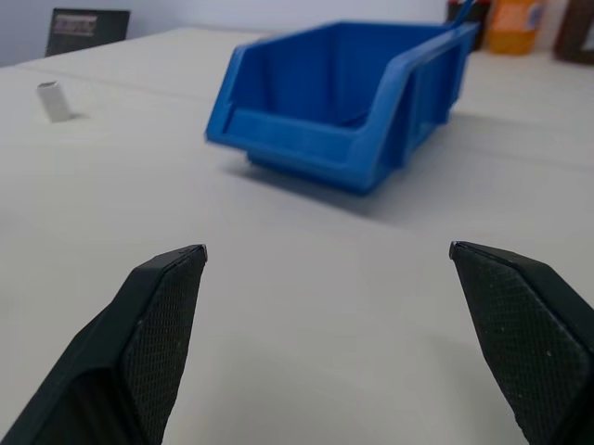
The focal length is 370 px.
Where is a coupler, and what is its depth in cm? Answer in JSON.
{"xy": [55, 101], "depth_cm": 35.4}
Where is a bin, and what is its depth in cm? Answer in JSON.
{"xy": [343, 88], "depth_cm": 33.5}
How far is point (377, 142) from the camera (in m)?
0.188
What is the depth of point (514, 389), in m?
0.073
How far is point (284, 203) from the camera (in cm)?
22.4
